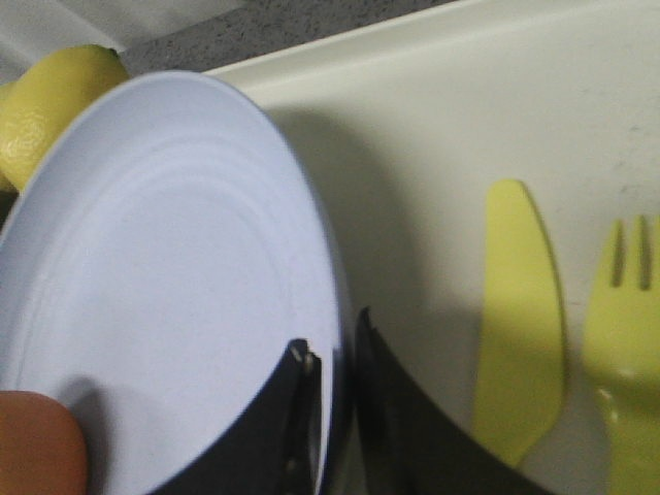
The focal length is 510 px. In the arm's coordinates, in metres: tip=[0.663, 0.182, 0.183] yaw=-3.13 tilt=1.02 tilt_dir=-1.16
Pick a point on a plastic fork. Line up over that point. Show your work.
Plastic fork: at (622, 330)
Going straight down, the gripper lands at: (339, 375)
Gap right in the picture ≈ 0.056 m
Gap up in the picture ≈ 0.010 m
Picture right, in the arm's axes = (cos(yaw), sin(yaw)) = (cos(-3.13), sin(-3.13)) = (-1.000, -0.012)
Picture up, in the arm's axes = (-sin(yaw), cos(yaw)) = (0.012, -1.000)
Move = gap right × picture right + gap up × picture up = 0.056 × (-1.000, -0.012) + 0.010 × (0.012, -1.000) = (-0.056, -0.011) m
Target = tip + move = (0.663, 0.182) + (-0.056, -0.011) = (0.607, 0.171) m
Length of the move = √((-0.056)² + (-0.011)²) = 0.057 m
Lined up before the move (within 0.02 m)? 0.057 ≥ 0.02, so no
